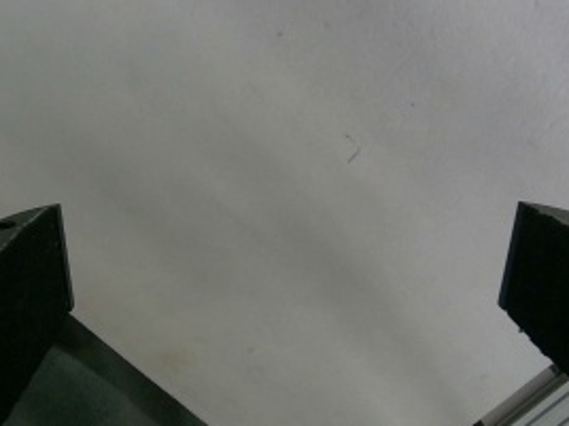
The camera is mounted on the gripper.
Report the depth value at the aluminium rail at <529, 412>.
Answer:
17.5 cm
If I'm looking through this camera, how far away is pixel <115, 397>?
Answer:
15.0 cm
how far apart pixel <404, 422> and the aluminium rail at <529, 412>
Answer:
4.6 cm
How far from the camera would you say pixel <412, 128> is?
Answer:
14.2 cm
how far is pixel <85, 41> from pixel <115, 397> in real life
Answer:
11.4 cm
